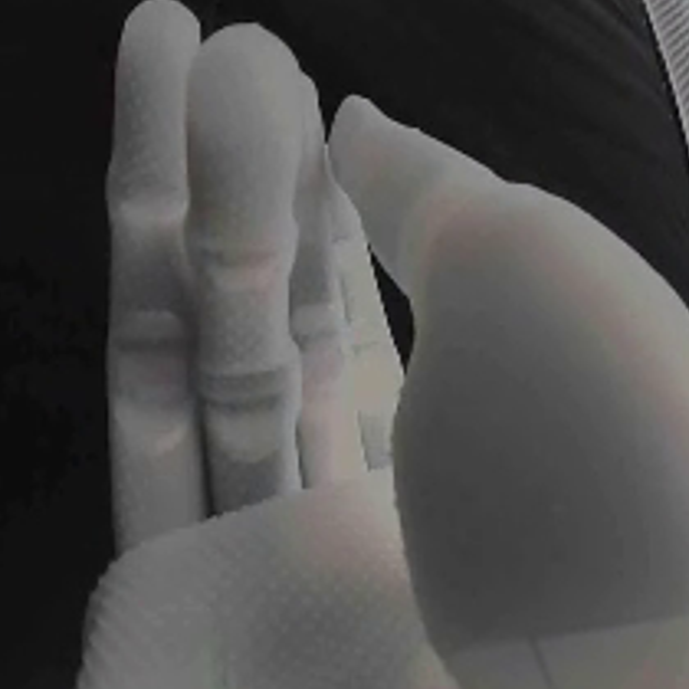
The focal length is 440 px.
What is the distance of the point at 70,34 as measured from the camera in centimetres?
47.3

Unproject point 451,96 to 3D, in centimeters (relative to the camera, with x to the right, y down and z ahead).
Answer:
(17.8, -34.5, 69.5)

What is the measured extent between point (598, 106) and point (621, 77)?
0.212 metres

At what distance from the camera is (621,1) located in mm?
1039

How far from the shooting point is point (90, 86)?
1.583 ft

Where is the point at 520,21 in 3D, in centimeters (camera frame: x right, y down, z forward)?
(37.2, -57.5, 80.4)

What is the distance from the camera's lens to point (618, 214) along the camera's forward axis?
2.744ft

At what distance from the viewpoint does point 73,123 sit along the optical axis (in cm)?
47.3

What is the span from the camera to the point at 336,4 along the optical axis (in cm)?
62.8

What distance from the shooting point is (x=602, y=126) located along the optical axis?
2.849ft

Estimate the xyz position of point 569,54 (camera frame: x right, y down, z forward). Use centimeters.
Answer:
(52.8, -56.2, 86.1)

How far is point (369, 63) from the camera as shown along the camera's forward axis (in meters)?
0.639

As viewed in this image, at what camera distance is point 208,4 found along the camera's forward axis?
0.549 meters

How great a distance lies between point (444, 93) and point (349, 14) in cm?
19.7
